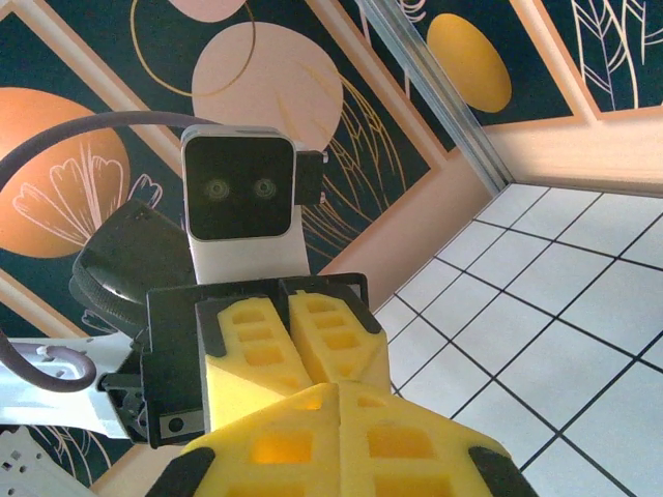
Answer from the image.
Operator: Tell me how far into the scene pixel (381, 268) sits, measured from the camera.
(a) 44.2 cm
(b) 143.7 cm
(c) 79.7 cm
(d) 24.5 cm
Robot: (c) 79.7 cm
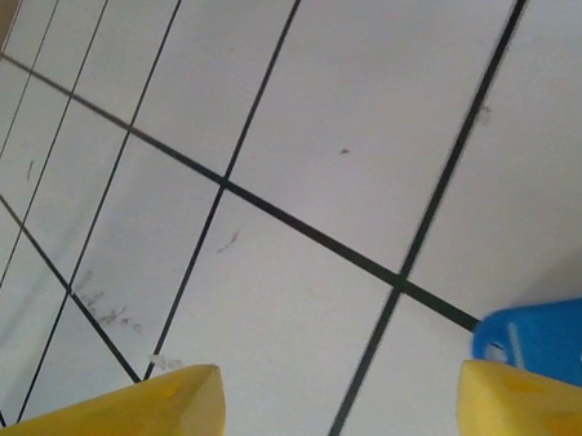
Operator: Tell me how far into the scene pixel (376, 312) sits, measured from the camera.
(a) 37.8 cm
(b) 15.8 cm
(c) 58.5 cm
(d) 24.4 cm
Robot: (b) 15.8 cm
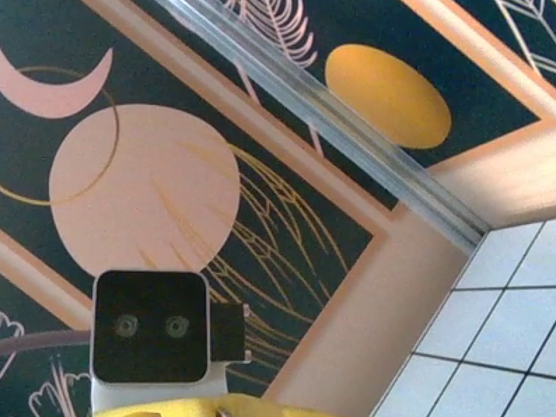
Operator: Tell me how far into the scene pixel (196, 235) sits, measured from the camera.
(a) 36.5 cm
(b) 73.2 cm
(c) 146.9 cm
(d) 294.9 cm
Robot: (b) 73.2 cm
